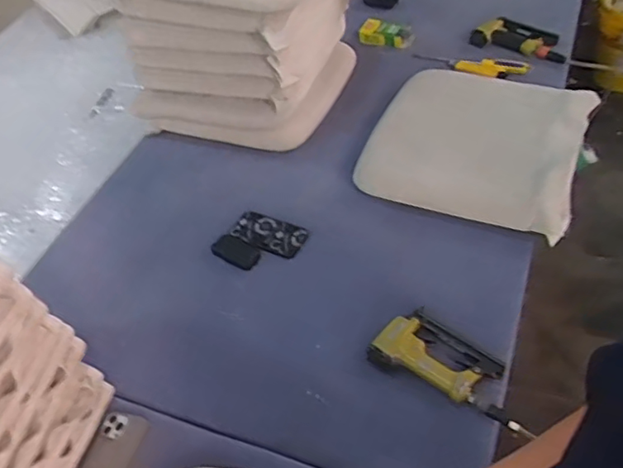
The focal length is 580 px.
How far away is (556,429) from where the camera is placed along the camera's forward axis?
1.876 ft

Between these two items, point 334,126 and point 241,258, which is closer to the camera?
point 241,258

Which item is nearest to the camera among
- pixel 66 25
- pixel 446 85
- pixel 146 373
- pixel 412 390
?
pixel 412 390

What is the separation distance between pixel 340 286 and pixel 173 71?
67.7 centimetres

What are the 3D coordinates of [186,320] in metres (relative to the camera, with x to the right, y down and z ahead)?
(-0.259, 0.179, 1.202)

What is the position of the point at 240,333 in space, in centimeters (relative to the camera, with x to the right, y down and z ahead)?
(-14.0, 19.5, 113.7)

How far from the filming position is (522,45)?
5.323 feet

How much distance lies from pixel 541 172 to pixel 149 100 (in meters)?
0.998

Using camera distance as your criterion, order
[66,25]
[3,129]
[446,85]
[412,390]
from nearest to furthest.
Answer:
[412,390] < [446,85] < [3,129] < [66,25]

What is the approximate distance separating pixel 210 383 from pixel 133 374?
0.161 metres

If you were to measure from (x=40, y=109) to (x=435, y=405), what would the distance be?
1.819m

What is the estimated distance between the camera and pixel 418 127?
1.325 meters

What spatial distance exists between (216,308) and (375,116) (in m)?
0.653

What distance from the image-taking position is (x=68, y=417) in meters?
0.940

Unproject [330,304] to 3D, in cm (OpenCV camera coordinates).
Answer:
(4.0, 14.4, 118.3)

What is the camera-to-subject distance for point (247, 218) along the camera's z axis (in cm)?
130.7

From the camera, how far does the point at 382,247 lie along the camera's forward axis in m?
1.236

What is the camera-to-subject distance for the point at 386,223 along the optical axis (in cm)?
125.6

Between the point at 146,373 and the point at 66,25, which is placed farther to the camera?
the point at 66,25

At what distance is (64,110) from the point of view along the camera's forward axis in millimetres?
2109

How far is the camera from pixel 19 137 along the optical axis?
2.066 metres

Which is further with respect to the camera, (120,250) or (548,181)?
(120,250)

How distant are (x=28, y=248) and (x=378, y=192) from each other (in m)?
1.009
